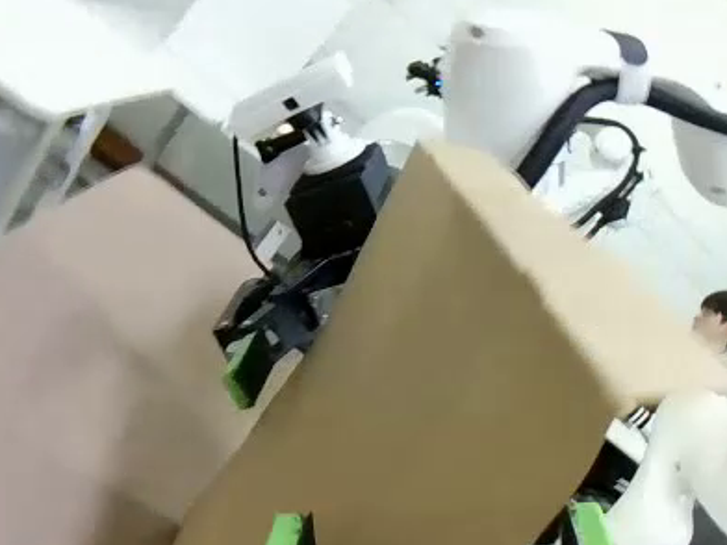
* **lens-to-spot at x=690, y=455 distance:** 71.4 cm
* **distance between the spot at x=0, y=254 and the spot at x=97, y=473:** 19.9 cm
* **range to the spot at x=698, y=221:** 319.5 cm
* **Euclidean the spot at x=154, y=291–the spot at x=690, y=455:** 62.2 cm
